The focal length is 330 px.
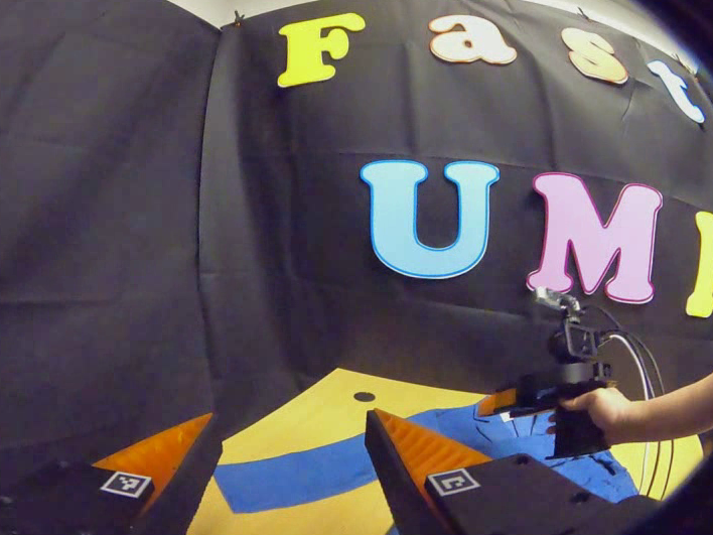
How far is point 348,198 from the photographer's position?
2.998 ft

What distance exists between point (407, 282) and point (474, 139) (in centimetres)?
49.2

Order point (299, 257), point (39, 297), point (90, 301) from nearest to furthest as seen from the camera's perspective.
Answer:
1. point (39, 297)
2. point (90, 301)
3. point (299, 257)

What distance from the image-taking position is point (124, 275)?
26.11 inches

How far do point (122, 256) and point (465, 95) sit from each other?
3.522 feet

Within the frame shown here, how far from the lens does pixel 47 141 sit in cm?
42.6

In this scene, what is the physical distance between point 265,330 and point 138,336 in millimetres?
429

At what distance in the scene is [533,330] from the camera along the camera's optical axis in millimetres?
777

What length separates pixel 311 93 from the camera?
0.907m

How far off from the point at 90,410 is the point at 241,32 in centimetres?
161.3

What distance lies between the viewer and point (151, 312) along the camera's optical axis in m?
0.738

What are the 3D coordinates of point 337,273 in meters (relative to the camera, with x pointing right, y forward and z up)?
(-0.054, 0.952, -0.020)

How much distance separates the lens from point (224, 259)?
0.961 m

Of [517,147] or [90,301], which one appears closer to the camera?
[90,301]

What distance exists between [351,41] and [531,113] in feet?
2.056

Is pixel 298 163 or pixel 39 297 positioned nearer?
pixel 39 297

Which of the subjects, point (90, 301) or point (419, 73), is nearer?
point (90, 301)

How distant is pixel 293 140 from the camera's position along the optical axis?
0.945m

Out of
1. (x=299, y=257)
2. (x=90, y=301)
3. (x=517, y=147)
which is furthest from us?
(x=299, y=257)

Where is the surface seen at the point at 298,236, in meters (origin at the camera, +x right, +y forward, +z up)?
(-0.177, 0.978, 0.110)

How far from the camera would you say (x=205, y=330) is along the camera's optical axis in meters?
0.923

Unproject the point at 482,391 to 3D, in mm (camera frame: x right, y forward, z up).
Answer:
(390, 838, -401)

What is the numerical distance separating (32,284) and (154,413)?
539 millimetres
